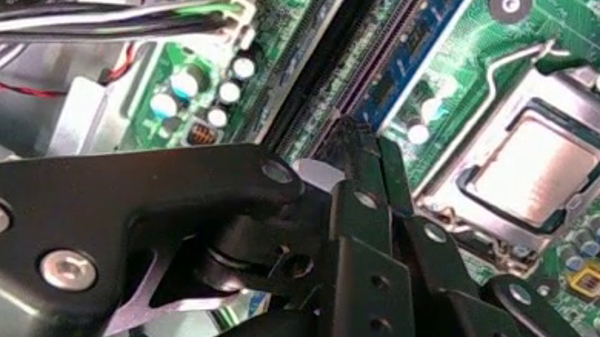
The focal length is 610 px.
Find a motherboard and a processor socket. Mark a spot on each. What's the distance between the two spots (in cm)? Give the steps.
Motherboard: at (574, 46), depth ≈ 17.6 cm
Processor socket: at (526, 170), depth ≈ 19.2 cm
Offset in the image plane ≈ 3.6 cm
Depth offset = 19.2 - 17.6 = 1.6 cm
Straight-line distance = √(offset in the image plane² + depth offset²) = √(3.6² + 1.6²) = 3.9 cm
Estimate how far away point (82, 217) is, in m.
0.083
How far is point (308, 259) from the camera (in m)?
0.119
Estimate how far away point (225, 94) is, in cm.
17.7
